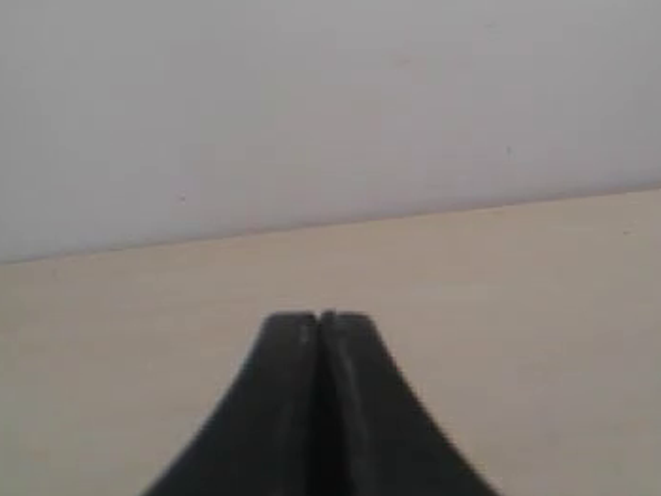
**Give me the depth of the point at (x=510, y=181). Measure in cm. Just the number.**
73.1

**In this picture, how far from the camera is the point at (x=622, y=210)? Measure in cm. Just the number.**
70.8

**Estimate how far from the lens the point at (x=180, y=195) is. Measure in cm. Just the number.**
69.9

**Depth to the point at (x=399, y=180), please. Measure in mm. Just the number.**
717

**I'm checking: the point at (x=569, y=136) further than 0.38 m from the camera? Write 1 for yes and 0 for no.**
1

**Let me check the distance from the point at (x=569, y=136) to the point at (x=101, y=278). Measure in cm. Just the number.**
36.9

